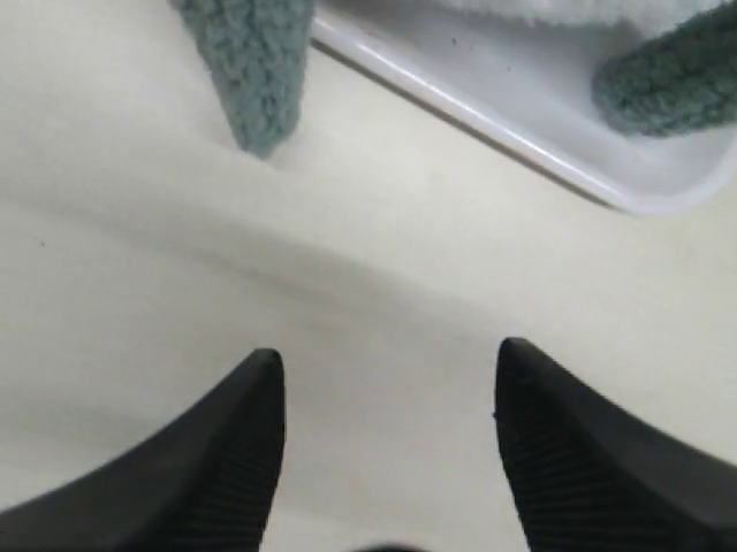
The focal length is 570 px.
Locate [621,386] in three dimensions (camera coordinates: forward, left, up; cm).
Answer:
(21.4, -9.5, -5.0)

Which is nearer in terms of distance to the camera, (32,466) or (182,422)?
(182,422)

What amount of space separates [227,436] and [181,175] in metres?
0.101

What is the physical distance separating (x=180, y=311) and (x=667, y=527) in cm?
14.6

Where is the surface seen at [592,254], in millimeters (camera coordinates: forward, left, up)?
(199, -78, -1)

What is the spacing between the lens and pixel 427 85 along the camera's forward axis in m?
0.166

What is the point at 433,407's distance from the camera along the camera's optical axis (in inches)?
7.86

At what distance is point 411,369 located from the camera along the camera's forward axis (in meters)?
0.195

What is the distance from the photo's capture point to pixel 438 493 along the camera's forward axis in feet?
0.679

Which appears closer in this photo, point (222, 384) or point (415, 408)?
point (222, 384)

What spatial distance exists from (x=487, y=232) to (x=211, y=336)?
9.5cm

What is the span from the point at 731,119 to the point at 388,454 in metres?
0.144

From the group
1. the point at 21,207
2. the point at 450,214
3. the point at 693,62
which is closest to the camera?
the point at 693,62

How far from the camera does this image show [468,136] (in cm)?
18.0

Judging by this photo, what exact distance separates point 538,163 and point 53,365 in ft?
0.523

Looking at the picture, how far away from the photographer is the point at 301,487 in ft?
0.637

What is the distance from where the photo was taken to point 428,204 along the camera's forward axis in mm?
183

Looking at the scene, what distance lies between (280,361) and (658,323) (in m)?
0.158

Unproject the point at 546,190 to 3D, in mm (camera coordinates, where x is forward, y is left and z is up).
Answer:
(190, -60, 21)

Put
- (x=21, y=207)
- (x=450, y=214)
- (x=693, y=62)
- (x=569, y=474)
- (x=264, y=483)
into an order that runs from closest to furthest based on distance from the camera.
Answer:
(x=569, y=474), (x=264, y=483), (x=693, y=62), (x=21, y=207), (x=450, y=214)

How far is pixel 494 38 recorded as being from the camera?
0.170 meters

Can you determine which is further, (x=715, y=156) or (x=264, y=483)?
(x=715, y=156)

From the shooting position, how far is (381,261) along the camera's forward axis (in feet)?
0.603
